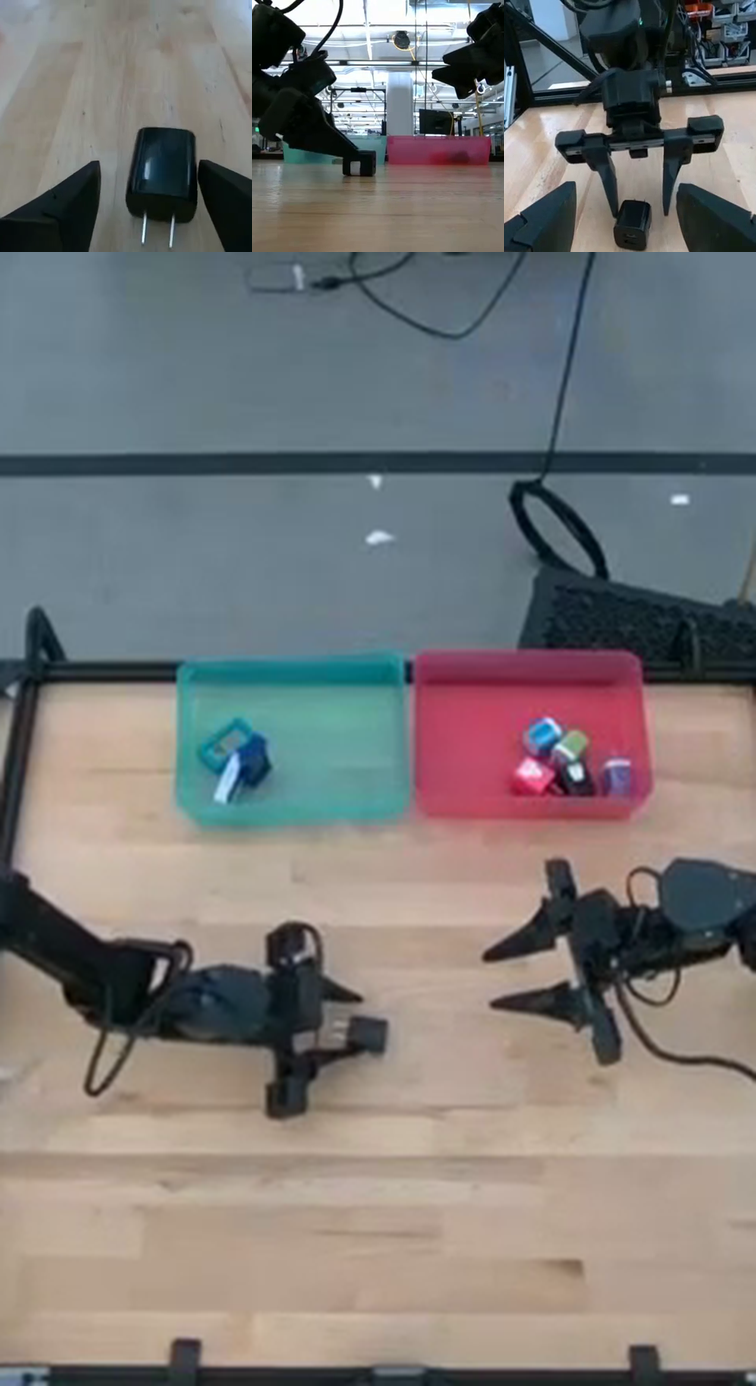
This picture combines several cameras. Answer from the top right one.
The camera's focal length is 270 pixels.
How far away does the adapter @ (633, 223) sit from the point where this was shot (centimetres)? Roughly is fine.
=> The adapter @ (633, 223) sits about 25 cm away.
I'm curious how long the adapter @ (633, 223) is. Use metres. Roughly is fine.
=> Roughly 0.05 m.
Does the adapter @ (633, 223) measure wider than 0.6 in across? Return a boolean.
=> true
